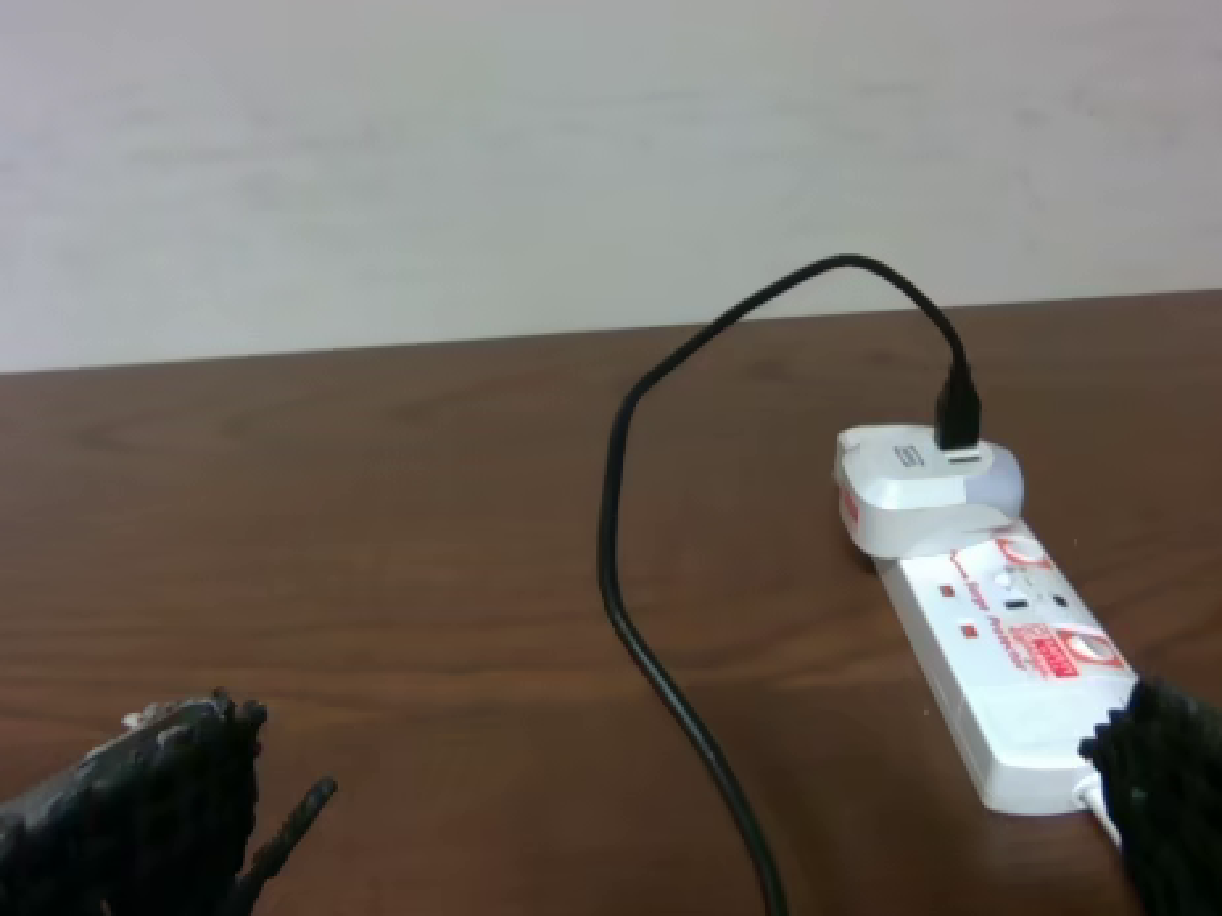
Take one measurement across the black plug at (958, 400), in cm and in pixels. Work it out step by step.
Actual size ~ 3.5 cm
Opposite edges: (958, 362), (958, 450)
Size in pixels = 450 - 362 = 88 px
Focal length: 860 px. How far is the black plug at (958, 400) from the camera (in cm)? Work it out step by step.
Distance = focal length * actual size / size in pixels = 860 * 3.5 / 88 = 34.2 cm
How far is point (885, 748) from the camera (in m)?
0.293
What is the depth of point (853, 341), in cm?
57.1
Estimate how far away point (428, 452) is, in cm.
48.7
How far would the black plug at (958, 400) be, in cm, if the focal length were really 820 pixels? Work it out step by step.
Distance = focal length * actual size / size in pixels = 820 * 3.5 / 88 = 32.6 cm
